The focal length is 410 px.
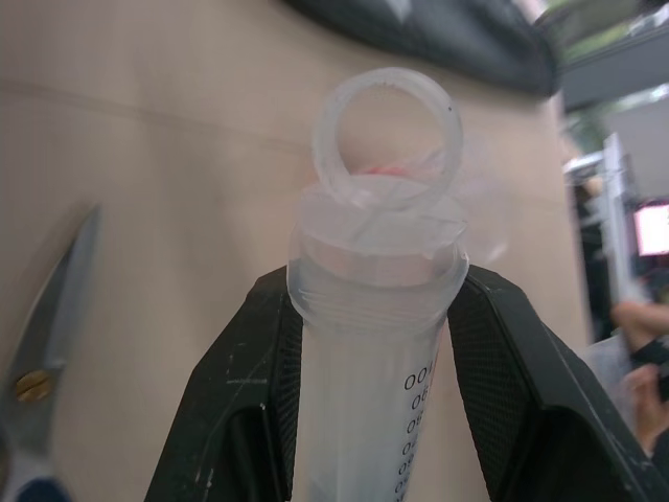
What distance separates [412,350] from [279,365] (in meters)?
0.03

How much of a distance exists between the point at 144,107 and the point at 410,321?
0.15 metres

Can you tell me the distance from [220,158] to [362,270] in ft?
0.48

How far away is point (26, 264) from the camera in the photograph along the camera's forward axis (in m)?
0.13

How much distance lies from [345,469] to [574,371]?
6.8 centimetres

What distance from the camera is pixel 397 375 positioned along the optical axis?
0.09 metres

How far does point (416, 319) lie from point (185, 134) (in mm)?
153

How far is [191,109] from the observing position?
19.3 cm

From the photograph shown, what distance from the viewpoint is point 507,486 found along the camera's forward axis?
6.5 cm

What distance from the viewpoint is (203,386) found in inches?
2.43

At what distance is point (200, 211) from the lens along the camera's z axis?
0.19 meters

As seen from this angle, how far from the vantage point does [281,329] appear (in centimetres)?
7.2

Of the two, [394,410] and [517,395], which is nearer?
[517,395]

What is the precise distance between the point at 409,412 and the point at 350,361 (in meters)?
0.03

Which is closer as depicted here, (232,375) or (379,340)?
(232,375)

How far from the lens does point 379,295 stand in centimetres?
7.9

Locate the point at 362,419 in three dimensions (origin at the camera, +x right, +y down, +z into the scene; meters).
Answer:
(0.007, 0.040, 0.099)

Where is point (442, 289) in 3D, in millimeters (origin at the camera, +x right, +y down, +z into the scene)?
(22, 7, 82)

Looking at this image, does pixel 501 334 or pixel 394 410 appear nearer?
pixel 501 334

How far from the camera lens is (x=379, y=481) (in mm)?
109

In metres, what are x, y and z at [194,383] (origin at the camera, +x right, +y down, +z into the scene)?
(-0.021, 0.020, 0.062)
